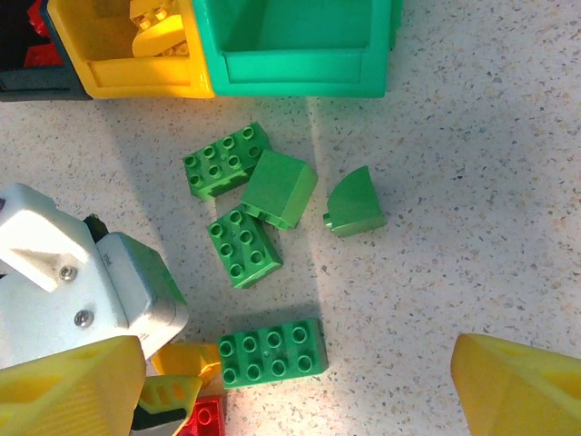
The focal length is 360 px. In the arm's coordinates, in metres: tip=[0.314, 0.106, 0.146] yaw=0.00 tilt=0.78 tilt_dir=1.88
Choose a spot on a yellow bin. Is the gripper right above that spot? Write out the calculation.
Yellow bin: pixel (136, 85)
Where the gripper would land: (361, 334)
Gap right in the picture ≈ -0.156 m
Gap up in the picture ≈ 0.186 m
Picture right, in the arm's axes = (cos(yaw), sin(yaw)) = (cos(0.00), sin(0.00)) = (1.000, 0.000)
Picture up, in the arm's axes = (-sin(yaw), cos(yaw)) = (0.000, 1.000)
Move = gap right · picture right + gap up · picture up = -0.156 · (1.000, 0.000) + 0.186 · (0.000, 1.000) = (-0.156, 0.186) m
New position = tip + move = (0.314, 0.106) + (-0.156, 0.186) = (0.158, 0.292) m
Length of the move = √((-0.156)² + 0.186²) = 0.243 m
Lined up (within 0.02 m)? 0.243 ≥ 0.02, so no
